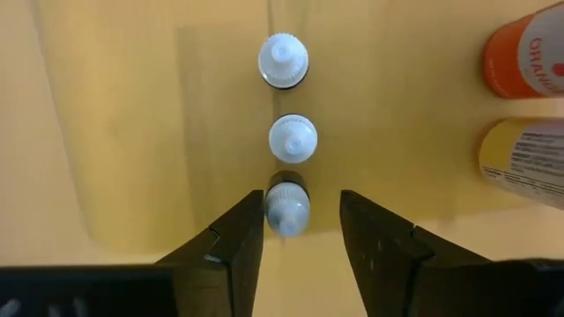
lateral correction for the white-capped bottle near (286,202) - 0.3 inches left
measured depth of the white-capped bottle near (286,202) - 4.0 inches
